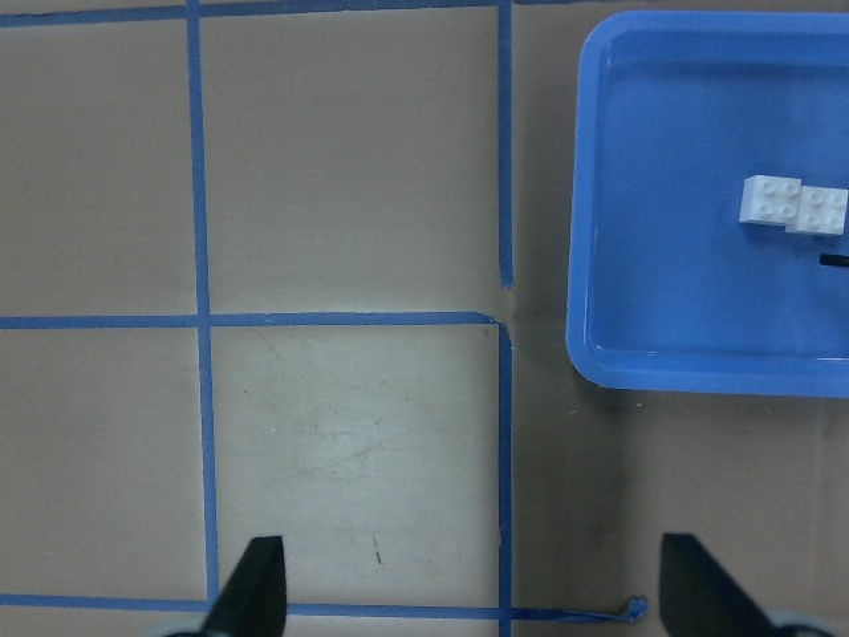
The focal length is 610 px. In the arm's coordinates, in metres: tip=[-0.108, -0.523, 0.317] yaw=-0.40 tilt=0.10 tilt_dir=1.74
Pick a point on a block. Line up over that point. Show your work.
Block: pixel (820, 215)
Spot straight below the gripper: (470, 381)
Error right in the image ≈ 0.253 m
Error up in the image ≈ 0.119 m
Image right, in the arm's axes = (cos(yaw), sin(yaw)) = (cos(-0.40), sin(-0.40)) = (0.921, -0.389)
Image up, in the arm's axes = (-sin(yaw), cos(yaw)) = (0.389, 0.921)
Move = error right × image right + error up × image up = 0.253 × (0.921, -0.389) + 0.119 × (0.389, 0.921) = (0.279, 0.011) m
Target = tip + move = (-0.108, -0.523) + (0.279, 0.011) = (0.171, -0.512) m
Length of the move = √(0.279² + 0.011²) = 0.279 m
Lined up before the move (within 0.02 m)? 0.279 ≥ 0.02, so no
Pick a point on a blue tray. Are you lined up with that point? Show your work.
Blue tray: pixel (691, 299)
Spot straight below the gripper: (470, 381)
Error right in the image ≈ 0.170 m
Error up in the image ≈ 0.061 m
Image right, in the arm's axes = (cos(yaw), sin(yaw)) = (cos(-0.40), sin(-0.40)) = (0.921, -0.389)
Image up, in the arm's axes = (-sin(yaw), cos(yaw)) = (0.389, 0.921)
Move = error right × image right + error up × image up = 0.170 × (0.921, -0.389) + 0.061 × (0.389, 0.921) = (0.180, -0.010) m
Target = tip + move = (-0.108, -0.523) + (0.180, -0.010) = (0.072, -0.533) m
Length of the move = √(0.180² + (-0.010)²) = 0.180 m
Lined up (within 0.02 m)? 0.180 ≥ 0.02, so no
